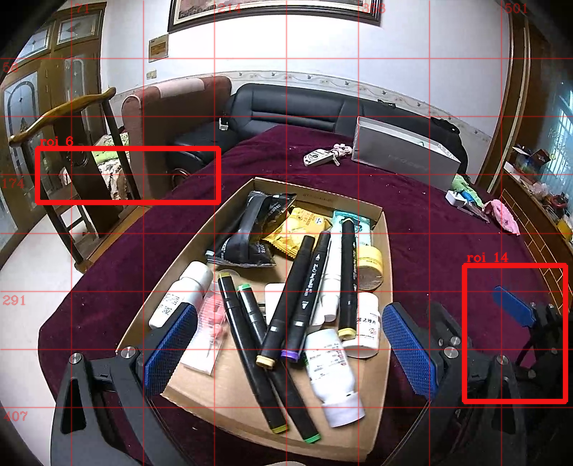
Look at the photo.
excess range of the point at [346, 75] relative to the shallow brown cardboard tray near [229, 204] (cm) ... 97
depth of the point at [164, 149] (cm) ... 111
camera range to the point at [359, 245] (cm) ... 25
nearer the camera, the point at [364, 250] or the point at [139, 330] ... point at [139, 330]
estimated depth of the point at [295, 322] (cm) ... 16
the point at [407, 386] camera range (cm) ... 15
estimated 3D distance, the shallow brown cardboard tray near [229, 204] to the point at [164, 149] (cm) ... 120
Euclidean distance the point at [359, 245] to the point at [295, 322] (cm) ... 14
